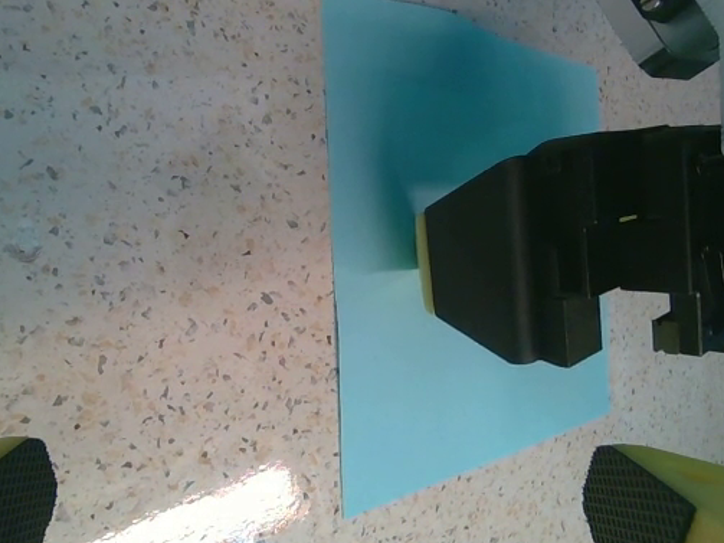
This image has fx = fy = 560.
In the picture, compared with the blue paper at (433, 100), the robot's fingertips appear lower.
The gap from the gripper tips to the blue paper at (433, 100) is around 17.7 centimeters.
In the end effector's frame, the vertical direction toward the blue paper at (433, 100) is up.
